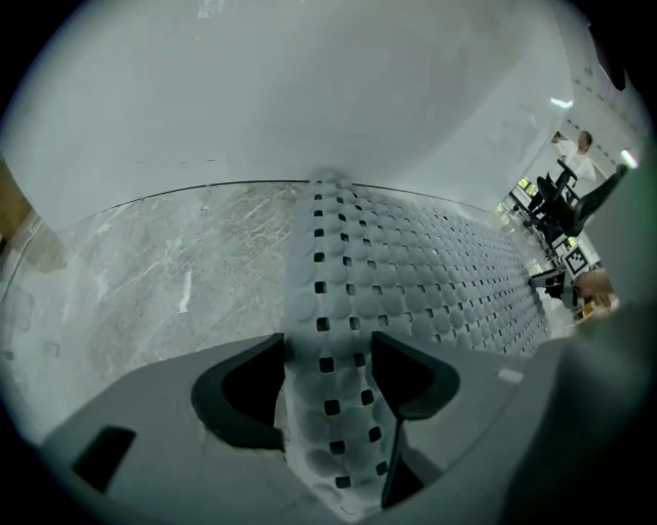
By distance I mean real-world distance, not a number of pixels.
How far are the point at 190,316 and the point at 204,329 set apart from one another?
0.018 metres

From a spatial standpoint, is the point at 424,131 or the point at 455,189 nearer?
the point at 424,131

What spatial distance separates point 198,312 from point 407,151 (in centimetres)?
33.7

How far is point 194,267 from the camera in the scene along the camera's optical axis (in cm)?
11.9

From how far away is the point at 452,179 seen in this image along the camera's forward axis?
0.887 ft

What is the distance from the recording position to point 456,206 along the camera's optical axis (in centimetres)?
30.8

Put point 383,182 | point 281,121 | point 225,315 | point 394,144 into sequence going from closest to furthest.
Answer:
point 225,315, point 281,121, point 394,144, point 383,182

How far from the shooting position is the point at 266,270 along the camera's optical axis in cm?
13.3

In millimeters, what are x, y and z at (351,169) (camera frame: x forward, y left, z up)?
(219, -38, 139)

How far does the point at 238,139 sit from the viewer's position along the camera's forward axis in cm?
14.6

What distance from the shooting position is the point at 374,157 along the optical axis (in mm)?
207

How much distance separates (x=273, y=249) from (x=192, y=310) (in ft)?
0.297

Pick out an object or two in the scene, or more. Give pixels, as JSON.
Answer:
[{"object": "white curved wall", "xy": [309, 93]}]

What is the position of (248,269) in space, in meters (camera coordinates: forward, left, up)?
(0.130, 0.070, -0.009)

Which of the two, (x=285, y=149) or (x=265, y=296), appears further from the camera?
(x=285, y=149)

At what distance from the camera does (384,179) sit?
24.5 centimetres

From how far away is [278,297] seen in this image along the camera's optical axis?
0.404 ft

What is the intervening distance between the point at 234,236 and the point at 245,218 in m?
0.027
